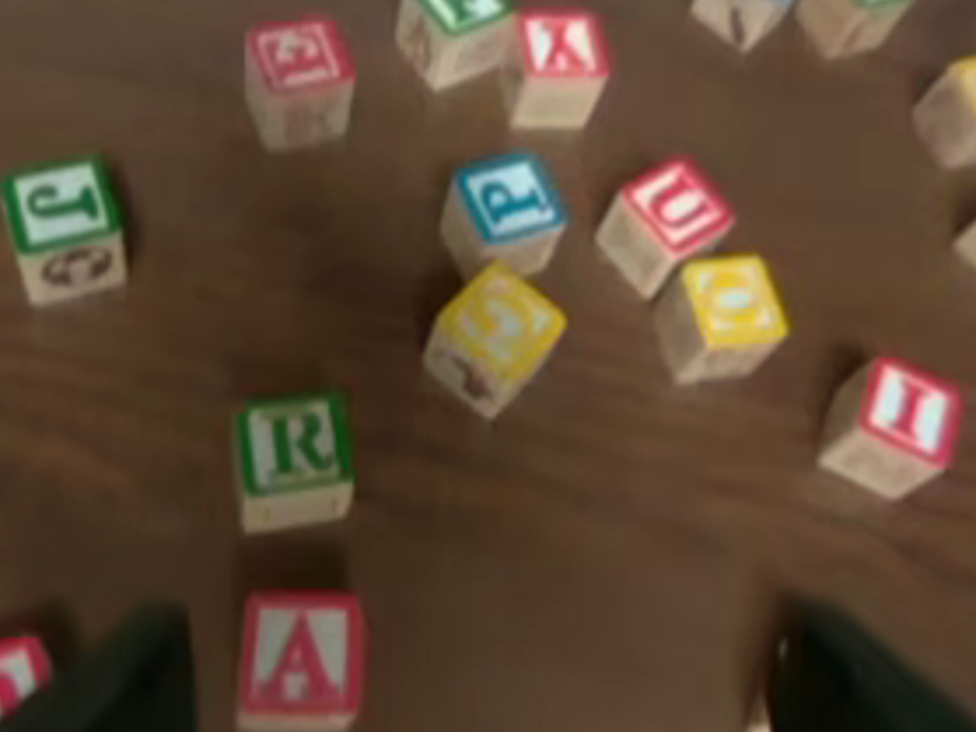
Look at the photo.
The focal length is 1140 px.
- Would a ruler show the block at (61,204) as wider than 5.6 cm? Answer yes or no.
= no
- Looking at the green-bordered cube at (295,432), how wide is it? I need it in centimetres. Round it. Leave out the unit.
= 3
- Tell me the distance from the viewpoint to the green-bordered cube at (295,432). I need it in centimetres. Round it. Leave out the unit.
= 31
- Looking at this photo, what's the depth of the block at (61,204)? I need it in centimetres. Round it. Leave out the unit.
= 33
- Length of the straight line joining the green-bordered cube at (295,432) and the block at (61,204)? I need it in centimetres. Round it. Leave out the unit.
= 10
